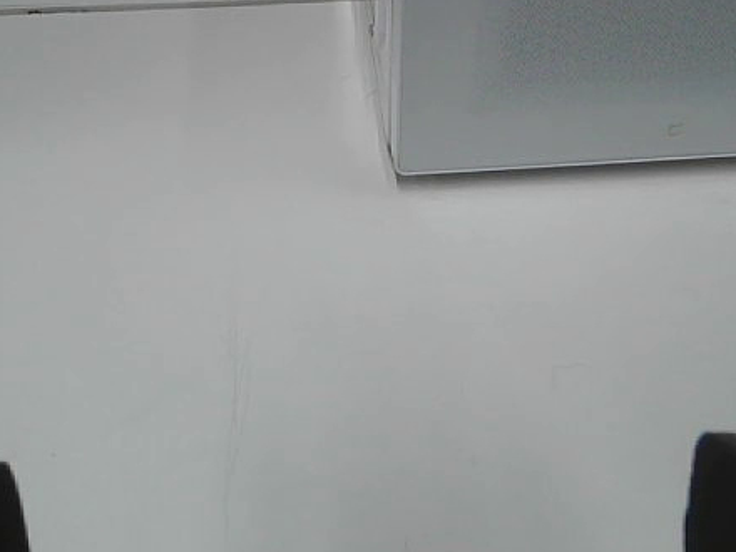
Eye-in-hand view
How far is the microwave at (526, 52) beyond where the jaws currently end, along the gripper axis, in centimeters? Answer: 38.6
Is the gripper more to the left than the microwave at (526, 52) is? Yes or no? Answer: Yes.
